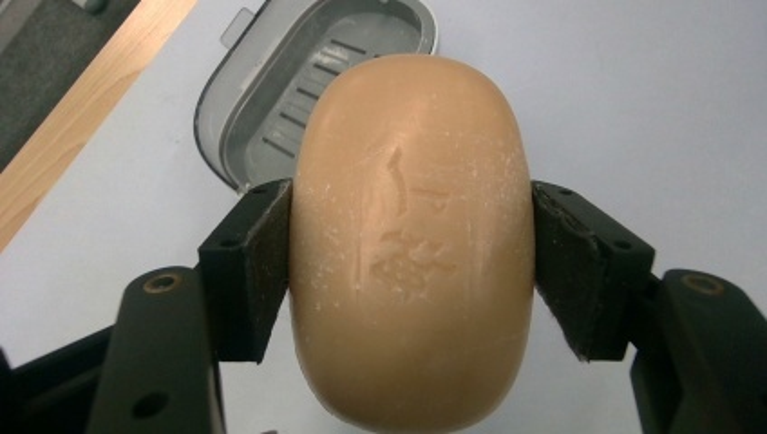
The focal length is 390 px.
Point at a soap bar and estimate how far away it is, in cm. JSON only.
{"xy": [413, 250], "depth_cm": 8.1}
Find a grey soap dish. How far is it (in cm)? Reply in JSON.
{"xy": [308, 38], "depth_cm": 20.7}
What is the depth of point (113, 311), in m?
0.23
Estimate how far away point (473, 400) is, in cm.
8.4
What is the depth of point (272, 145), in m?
0.20
